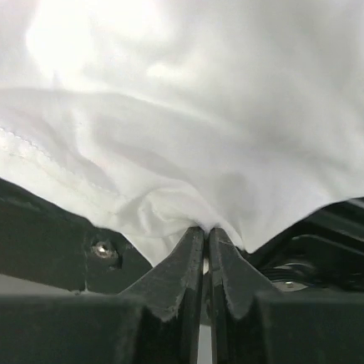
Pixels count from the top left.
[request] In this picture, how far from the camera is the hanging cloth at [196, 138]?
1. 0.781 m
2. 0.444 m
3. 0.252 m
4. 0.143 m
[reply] 4. 0.143 m
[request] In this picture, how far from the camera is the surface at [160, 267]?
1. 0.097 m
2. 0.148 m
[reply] 1. 0.097 m
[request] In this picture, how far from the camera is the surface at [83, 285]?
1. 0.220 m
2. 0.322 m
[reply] 1. 0.220 m
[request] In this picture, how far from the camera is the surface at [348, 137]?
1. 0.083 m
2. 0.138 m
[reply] 2. 0.138 m
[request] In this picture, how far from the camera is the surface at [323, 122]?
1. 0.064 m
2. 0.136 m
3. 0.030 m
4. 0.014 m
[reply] 2. 0.136 m
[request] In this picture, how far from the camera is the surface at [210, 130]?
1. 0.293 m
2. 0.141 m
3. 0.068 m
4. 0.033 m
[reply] 2. 0.141 m
